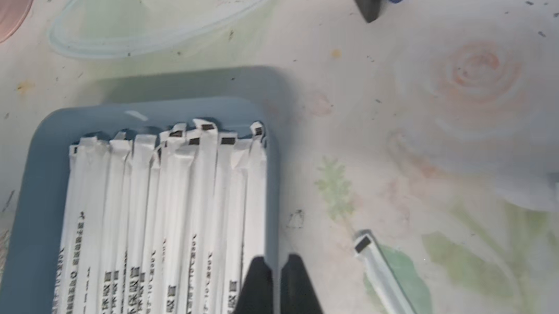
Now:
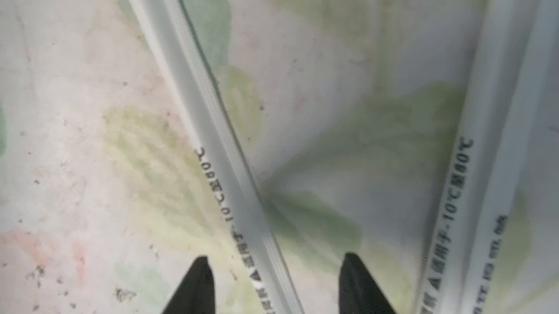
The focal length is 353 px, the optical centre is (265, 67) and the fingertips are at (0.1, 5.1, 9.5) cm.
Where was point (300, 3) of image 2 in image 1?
[468, 281]
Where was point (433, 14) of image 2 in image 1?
[549, 279]
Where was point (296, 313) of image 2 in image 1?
out of view
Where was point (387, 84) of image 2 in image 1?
out of view
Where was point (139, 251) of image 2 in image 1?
out of view
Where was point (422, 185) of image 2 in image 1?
out of view
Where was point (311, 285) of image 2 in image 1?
out of view
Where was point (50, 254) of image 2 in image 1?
out of view
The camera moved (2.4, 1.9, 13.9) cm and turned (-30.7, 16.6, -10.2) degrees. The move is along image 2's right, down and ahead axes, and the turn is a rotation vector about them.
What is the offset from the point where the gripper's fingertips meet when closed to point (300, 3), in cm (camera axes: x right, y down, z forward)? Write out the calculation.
In image 1: (468, 281)
Lens distortion: small, but non-square pixels can throw off triangulation
Estimated depth ~ 10.1 cm
Right of the camera = (x - centre x) * depth / focal length = (300 - 265) * 10.1 / 353 = 1.0 cm
Down from the camera = (y - centre y) * depth / focal length = (3 - 67) * 10.1 / 353 = -1.8 cm
Offset = (right, down, depth) - fingertips = (1.0, -1.8, 10.1) - (0.1, 5.1, 9.5) = (0.9, -6.9, 0.6) cm
Between the fingers? no
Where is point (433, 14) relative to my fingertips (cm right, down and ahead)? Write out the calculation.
In image 1: (549, 279)
Lens distortion: small, but non-square pixels can throw off triangulation
Estimated depth ~ 10.0 cm
Right of the camera = (x - centre x) * depth / focal length = (433 - 265) * 10.0 / 353 = 4.8 cm
Down from the camera = (y - centre y) * depth / focal length = (14 - 67) * 10.0 / 353 = -1.5 cm
Offset = (right, down, depth) - fingertips = (4.8, -1.5, 10.0) - (0.1, 5.1, 9.5) = (4.7, -6.6, 0.5) cm
Between the fingers? no
